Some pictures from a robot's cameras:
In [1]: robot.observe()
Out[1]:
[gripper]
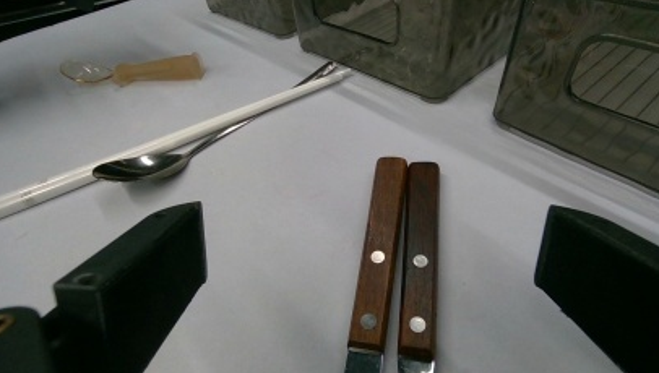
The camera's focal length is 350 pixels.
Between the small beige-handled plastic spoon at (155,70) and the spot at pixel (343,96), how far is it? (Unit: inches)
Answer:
Best guess: 6.6 inches.
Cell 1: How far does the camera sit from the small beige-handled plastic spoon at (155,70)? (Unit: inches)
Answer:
It's roughly 11.8 inches from the lens.
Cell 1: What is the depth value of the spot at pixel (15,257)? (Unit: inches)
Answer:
Looks like 7.5 inches.
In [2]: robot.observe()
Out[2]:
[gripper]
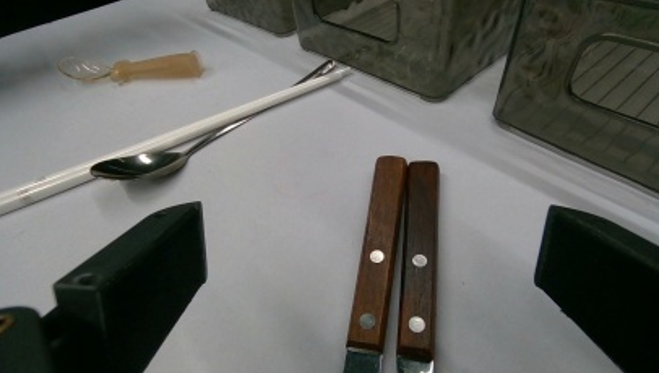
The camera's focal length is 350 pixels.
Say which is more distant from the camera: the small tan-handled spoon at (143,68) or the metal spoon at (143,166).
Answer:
The small tan-handled spoon is further away.
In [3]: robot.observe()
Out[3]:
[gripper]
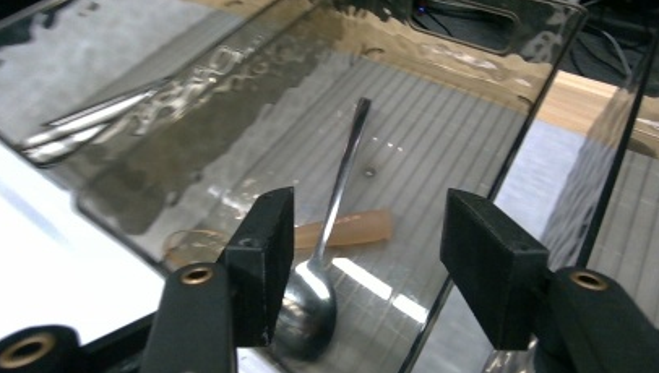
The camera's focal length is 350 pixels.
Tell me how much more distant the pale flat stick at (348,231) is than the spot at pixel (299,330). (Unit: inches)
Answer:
Just about 1.2 inches.
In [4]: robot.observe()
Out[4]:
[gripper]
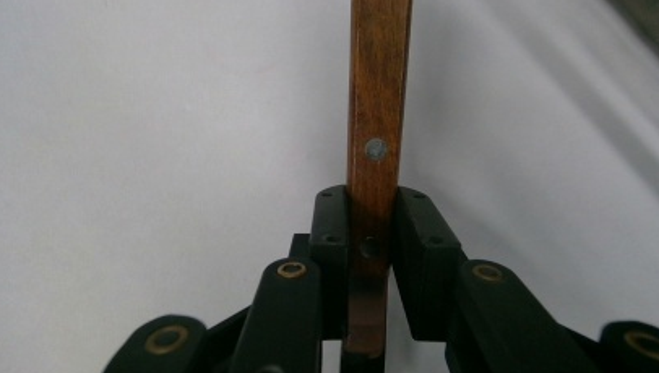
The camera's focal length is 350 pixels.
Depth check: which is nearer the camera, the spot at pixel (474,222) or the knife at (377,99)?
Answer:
the knife at (377,99)
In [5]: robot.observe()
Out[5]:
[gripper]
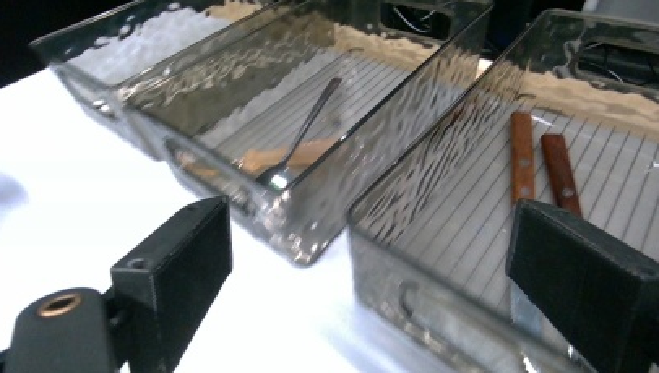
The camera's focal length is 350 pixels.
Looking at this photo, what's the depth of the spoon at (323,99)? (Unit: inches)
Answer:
That's 13.2 inches.
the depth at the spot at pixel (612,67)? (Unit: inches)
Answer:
56.9 inches from the camera.
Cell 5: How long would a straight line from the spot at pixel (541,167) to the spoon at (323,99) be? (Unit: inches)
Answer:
Approximately 7.6 inches.
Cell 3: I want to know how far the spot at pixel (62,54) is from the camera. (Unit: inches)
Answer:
Around 11.2 inches.
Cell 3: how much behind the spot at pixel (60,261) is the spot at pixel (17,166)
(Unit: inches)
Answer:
Approximately 2.0 inches.
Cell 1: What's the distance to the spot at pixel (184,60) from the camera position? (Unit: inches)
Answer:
11.6 inches or so.
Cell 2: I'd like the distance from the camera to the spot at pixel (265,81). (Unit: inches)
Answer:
Roughly 10.9 inches.
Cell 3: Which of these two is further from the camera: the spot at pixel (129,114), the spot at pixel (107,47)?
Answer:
The spot at pixel (107,47) is further away.
